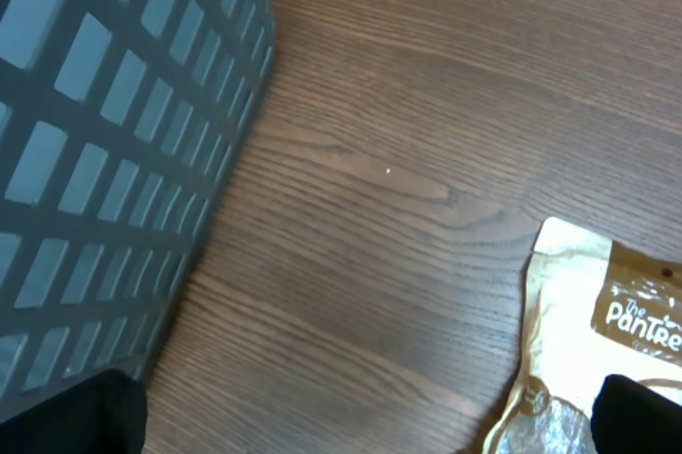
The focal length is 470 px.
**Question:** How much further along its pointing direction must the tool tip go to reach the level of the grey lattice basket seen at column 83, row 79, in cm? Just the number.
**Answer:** 8.8

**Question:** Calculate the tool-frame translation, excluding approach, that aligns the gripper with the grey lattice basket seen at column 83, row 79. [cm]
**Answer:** left 9.1, up 5.1

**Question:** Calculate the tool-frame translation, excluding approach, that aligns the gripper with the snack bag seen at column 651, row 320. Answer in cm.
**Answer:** right 17.4, down 9.4

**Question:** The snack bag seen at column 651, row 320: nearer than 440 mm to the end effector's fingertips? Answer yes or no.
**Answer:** yes

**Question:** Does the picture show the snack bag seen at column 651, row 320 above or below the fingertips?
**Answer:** above

